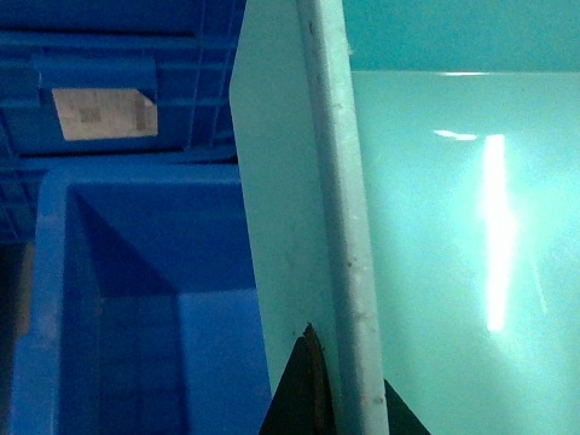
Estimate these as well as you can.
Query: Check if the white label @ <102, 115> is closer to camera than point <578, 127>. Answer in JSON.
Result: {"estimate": false}
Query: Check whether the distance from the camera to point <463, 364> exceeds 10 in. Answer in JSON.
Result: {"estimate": false}
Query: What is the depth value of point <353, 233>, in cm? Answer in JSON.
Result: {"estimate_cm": 6.3}
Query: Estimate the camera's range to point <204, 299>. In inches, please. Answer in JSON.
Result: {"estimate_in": 18.5}
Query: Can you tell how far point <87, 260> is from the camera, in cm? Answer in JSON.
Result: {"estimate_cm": 36.3}
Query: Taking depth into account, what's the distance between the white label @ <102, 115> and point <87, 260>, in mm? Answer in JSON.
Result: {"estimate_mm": 187}
